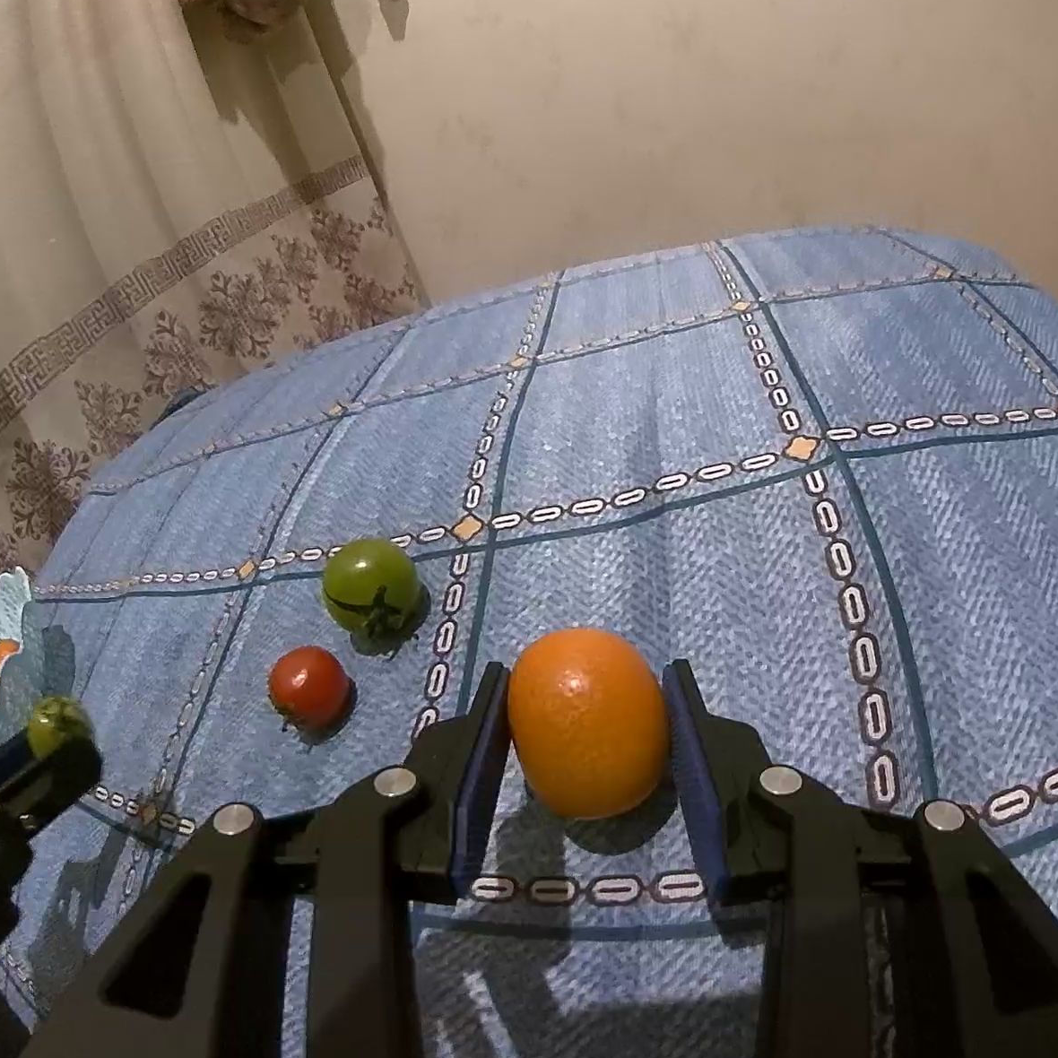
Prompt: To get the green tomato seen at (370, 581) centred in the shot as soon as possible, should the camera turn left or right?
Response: Left.

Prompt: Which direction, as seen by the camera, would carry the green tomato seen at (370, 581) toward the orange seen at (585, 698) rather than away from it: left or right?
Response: Right.

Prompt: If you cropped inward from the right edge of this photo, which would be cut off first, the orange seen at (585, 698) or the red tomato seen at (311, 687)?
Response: The orange.

